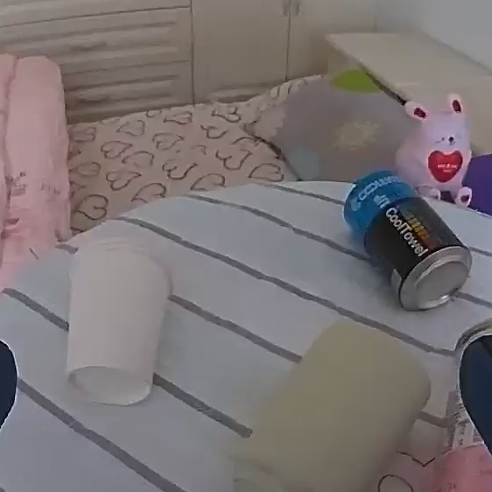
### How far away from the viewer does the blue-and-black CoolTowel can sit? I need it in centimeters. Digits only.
39.6

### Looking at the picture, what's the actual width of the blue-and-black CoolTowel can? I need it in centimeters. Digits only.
6.2

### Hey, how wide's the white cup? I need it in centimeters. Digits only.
5.9

